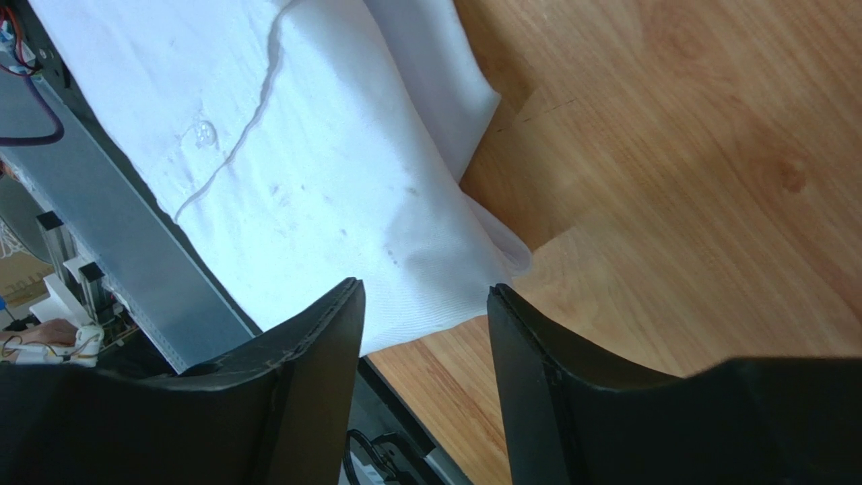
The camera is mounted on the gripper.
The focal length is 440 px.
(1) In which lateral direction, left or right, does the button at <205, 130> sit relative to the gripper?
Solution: left
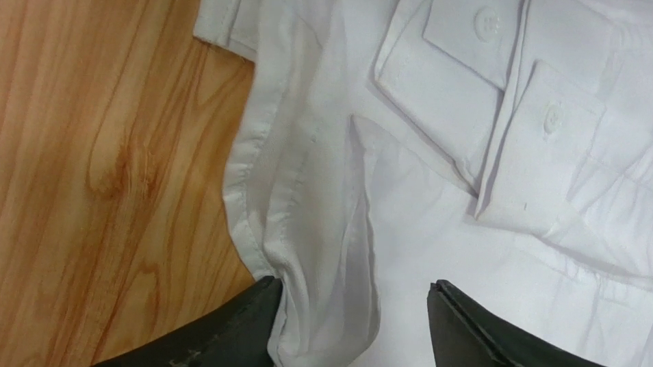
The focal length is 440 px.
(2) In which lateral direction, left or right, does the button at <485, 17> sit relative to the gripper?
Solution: right
